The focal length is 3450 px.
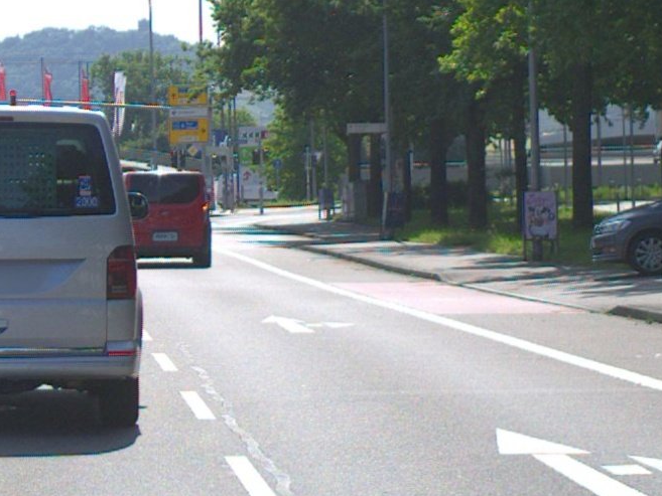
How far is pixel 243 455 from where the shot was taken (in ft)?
60.9

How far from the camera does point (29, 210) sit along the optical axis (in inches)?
769

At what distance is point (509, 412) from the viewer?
856 inches

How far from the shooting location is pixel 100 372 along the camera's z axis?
1951 cm

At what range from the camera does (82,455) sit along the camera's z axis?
18562mm

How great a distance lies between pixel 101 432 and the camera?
20142 mm

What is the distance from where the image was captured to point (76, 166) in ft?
64.4

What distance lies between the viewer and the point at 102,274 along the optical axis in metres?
19.6
